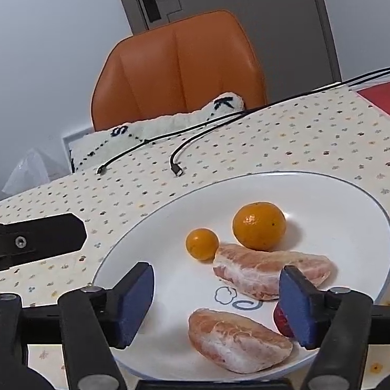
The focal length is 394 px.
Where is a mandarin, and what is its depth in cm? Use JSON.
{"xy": [259, 225], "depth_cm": 28.3}
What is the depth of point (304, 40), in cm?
175.5
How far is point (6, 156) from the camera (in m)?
1.818
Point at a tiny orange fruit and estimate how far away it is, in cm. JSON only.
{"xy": [202, 244], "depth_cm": 30.0}
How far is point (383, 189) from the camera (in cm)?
32.7
